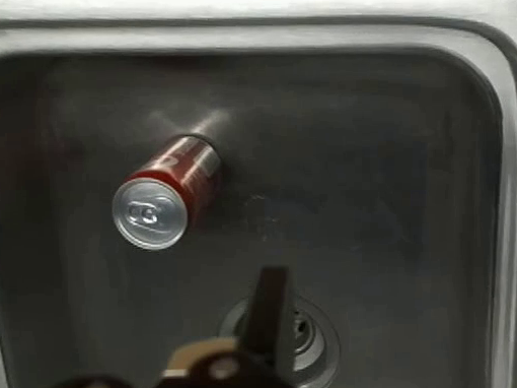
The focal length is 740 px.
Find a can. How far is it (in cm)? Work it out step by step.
Pixel: (163, 197)
Opposite edges: (140, 166), (196, 218)
Size in the image = √((196 − 140)² + (218 − 166)²) = 76 px
True size ≈ 5.3 cm
Depth = focal length × true size / size in the image = 740 × 5.3 / 76 = 51.6 cm
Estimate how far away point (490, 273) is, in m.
0.506
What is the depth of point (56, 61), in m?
0.575
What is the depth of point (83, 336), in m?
0.664
